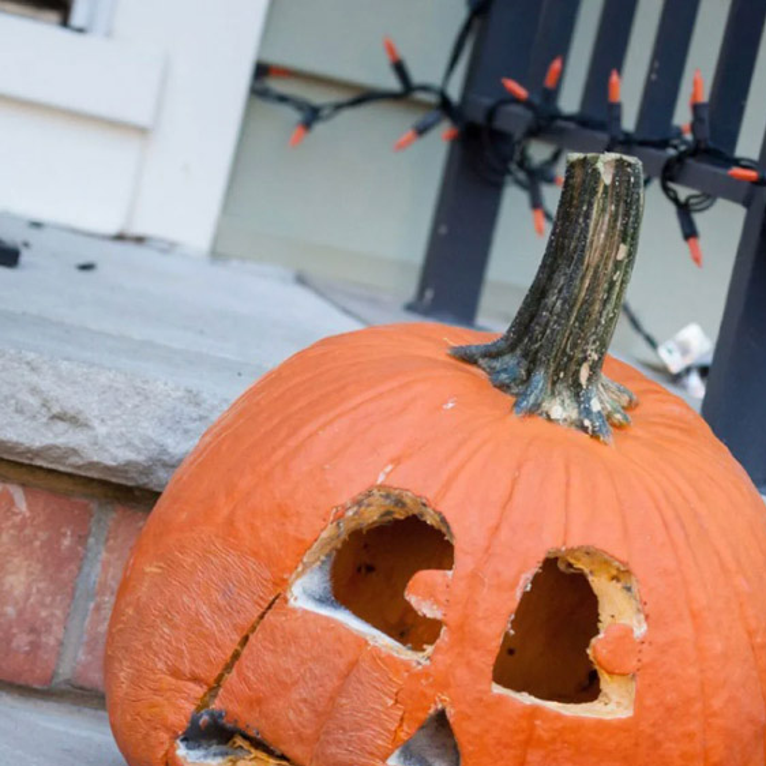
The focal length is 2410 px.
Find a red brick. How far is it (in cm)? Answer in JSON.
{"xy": [106, 594], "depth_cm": 132.3}
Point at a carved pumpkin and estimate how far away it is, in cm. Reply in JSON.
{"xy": [473, 614], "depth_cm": 107.2}
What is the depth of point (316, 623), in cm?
108.8
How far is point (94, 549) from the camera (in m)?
1.323
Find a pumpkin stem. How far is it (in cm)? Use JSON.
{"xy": [573, 304], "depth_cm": 113.4}
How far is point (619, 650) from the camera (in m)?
1.083
